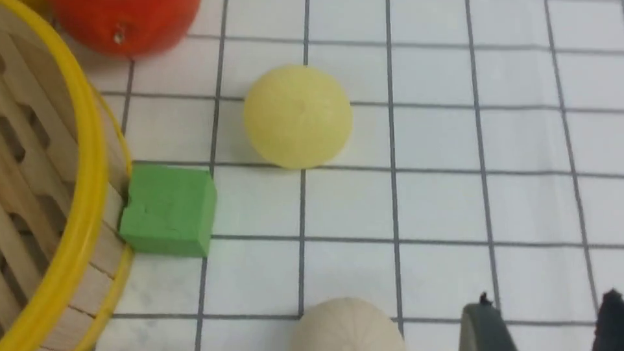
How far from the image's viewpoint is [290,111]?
0.943 feet

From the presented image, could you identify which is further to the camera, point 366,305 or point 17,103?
point 17,103

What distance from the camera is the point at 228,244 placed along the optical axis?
297mm

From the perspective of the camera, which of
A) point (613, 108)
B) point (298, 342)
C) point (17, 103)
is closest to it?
point (298, 342)

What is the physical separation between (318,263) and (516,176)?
116 millimetres

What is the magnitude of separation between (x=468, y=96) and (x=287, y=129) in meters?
0.112

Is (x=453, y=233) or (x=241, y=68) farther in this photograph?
(x=241, y=68)

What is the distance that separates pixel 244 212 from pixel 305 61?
0.098 metres

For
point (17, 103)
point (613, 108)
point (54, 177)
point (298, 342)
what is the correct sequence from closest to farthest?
point (298, 342) → point (54, 177) → point (17, 103) → point (613, 108)

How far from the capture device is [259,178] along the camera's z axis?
1.022 feet

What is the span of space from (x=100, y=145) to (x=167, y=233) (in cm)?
4.8

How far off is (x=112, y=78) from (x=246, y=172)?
9.5cm

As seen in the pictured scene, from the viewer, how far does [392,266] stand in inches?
11.52

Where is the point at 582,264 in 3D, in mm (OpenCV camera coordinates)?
(136, 45, 294)

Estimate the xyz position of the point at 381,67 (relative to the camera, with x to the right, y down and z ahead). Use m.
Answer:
(0.040, -0.062, 0.341)

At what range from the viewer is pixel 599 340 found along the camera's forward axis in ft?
0.347

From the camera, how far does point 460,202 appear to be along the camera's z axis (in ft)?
1.008

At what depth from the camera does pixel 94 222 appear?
0.778 feet

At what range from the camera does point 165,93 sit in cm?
33.2

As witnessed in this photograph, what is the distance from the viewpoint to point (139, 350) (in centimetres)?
27.6

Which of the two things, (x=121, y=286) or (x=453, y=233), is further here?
(x=453, y=233)

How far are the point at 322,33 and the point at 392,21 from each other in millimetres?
43

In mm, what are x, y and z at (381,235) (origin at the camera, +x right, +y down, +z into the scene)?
(36, 31, 299)
